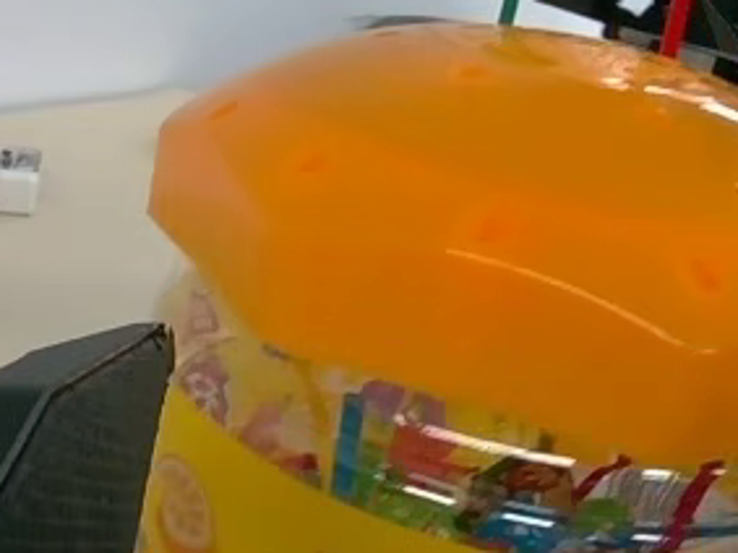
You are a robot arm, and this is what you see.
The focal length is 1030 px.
From the look of it, the spot at pixel <575, 502> is 11.2 cm from the camera.
Measured from the camera, the spot at pixel <348, 256> is 11.3 cm away.
The estimated distance from the spot at pixel <348, 256> to the spot at pixel <473, 460> is 2.6 cm.
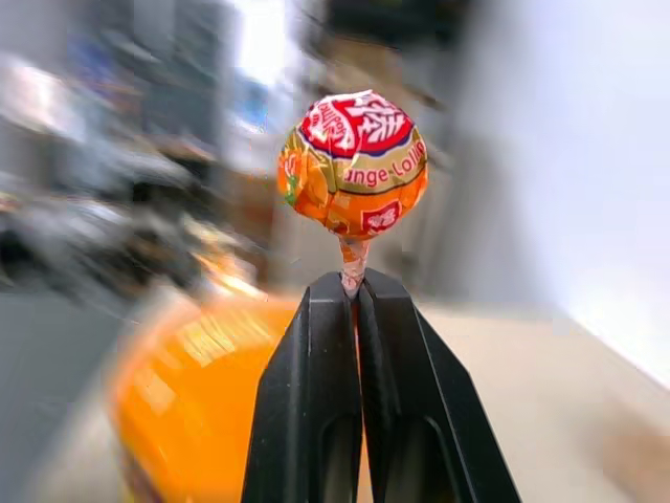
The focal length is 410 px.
From the look of it, the spot at pixel <345, 248> is 8.6 cm from the camera.
Measured from the camera, the spot at pixel <366, 187> is 7.7 cm away.
The estimated distance from the spot at pixel <345, 248> to the spot at pixel <311, 126> is 2.6 cm.
